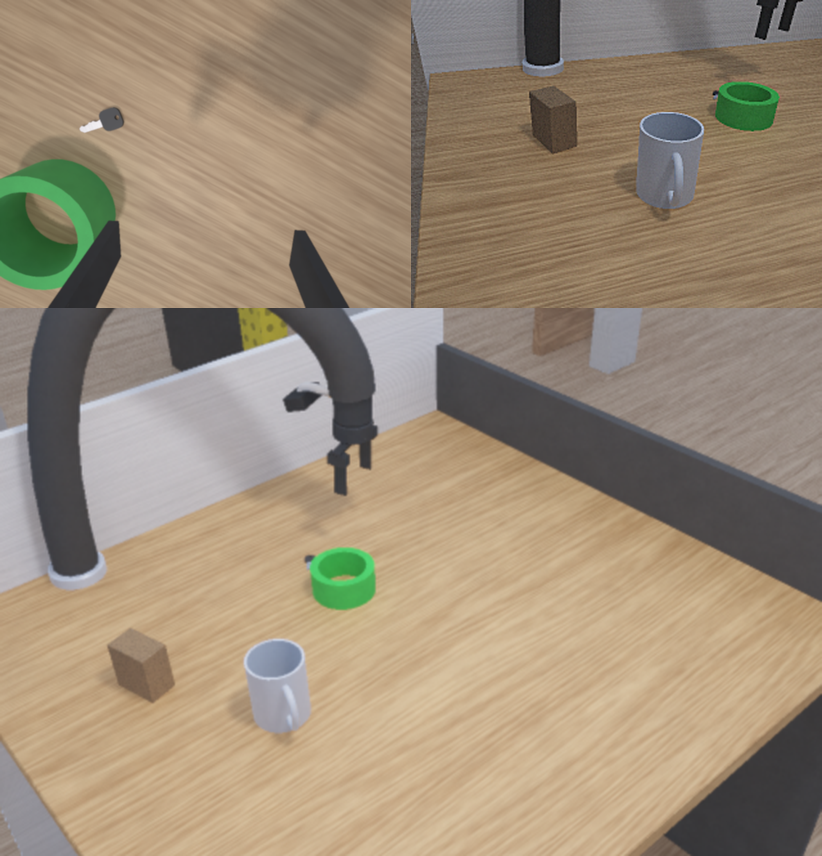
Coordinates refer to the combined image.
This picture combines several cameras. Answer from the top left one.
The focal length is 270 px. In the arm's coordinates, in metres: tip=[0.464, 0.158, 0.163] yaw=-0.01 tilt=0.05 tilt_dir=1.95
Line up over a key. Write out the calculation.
Key: at (106, 120)
Spot straight below the gripper: (211, 172)
Gap right in the image ≈ -0.093 m
Gap up in the image ≈ 0.042 m
Image right, in the arm's axes = (cos(yaw), sin(yaw)) = (cos(-0.01), sin(-0.01)) = (1.000, -0.010)
Image up, in the arm's axes = (-sin(yaw), cos(yaw)) = (0.010, 1.000)
Move = gap right × image right + gap up × image up = -0.093 × (1.000, -0.010) + 0.042 × (0.010, 1.000) = (-0.093, 0.043) m
Target = tip + move = (0.464, 0.158) + (-0.093, 0.043) = (0.371, 0.201) m
Distance to move = √((-0.093)² + 0.043²) = 0.102 m
Lined up to begin with (within 0.02 m)? 0.102 ≥ 0.02, so no
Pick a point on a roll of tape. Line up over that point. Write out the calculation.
Roll of tape: at (31, 247)
Spot straight below the gripper: (211, 172)
Gap right in the image ≈ -0.163 m
Gap up in the image ≈ -0.078 m
Image right, in the arm's axes = (cos(yaw), sin(yaw)) = (cos(-0.01), sin(-0.01)) = (1.000, -0.010)
Image up, in the arm's axes = (-sin(yaw), cos(yaw)) = (0.010, 1.000)
Move = gap right × image right + gap up × image up = -0.163 × (1.000, -0.010) + (-0.078) × (0.010, 1.000) = (-0.164, -0.076) m
Target = tip + move = (0.464, 0.158) + (-0.164, -0.076) = (0.300, 0.082) m
Distance to move = √((-0.164)² + (-0.076)²) = 0.181 m
Lined up to begin with (within 0.02 m)? 0.181 ≥ 0.02, so no
